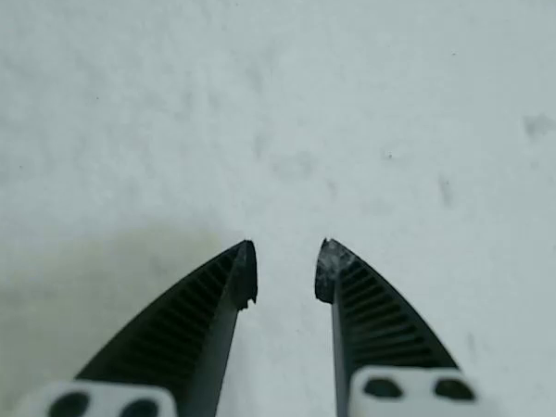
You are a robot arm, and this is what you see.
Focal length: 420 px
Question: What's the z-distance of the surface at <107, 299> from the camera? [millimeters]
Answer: 149 mm

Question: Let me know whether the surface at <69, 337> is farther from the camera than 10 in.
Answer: no

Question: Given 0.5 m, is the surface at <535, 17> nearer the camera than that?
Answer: yes

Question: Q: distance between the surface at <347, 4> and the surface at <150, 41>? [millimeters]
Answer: 104 mm

